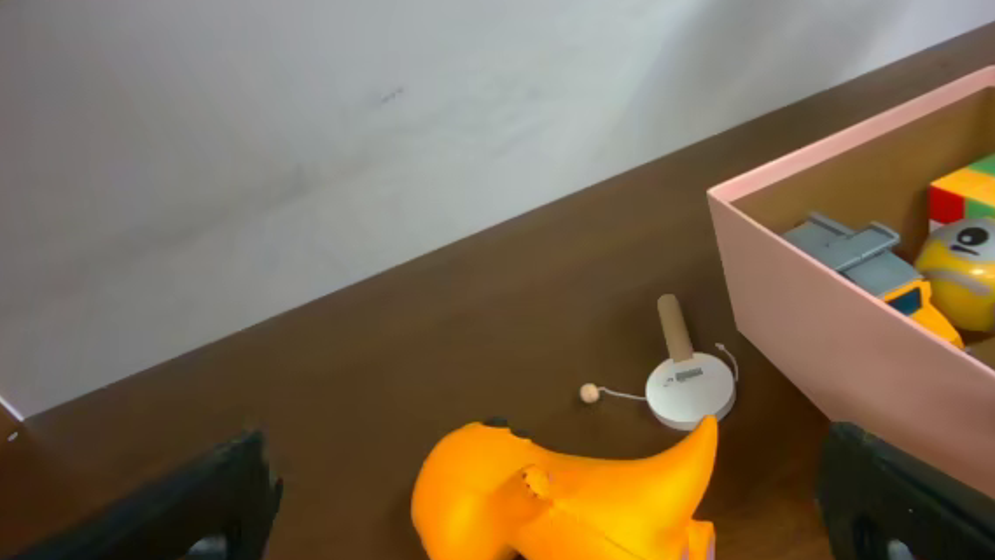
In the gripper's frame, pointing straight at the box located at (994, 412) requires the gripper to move down.
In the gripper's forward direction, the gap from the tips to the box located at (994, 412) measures 6.6 cm.
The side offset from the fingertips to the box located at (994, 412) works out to 13.9 cm right.
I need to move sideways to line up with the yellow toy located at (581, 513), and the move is 1.2 cm right.
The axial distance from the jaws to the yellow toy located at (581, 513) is 8.1 cm.
